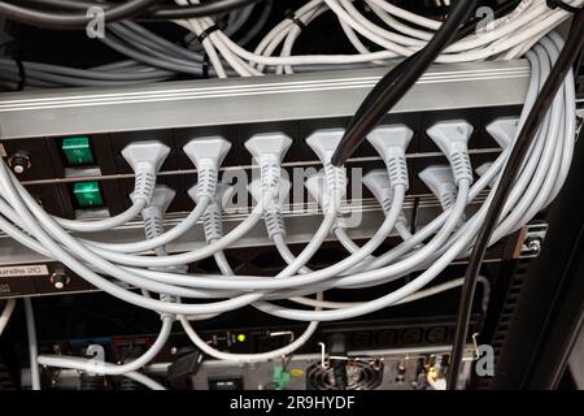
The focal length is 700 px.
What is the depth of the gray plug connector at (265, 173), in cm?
56.1
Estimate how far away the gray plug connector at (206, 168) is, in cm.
56.0
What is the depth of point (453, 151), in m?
0.564
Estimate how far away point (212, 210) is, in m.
0.578
